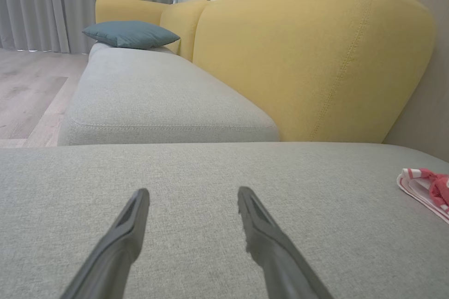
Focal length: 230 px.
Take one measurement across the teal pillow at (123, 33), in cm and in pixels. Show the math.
True span ≈ 65.1 cm
Endpoints: (83, 30), (179, 38)
Apparent span = √((179 - 83)² + (38 - 30)²) = 96 px
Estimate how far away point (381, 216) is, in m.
0.241
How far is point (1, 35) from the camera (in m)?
2.707
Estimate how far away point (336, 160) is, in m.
0.359
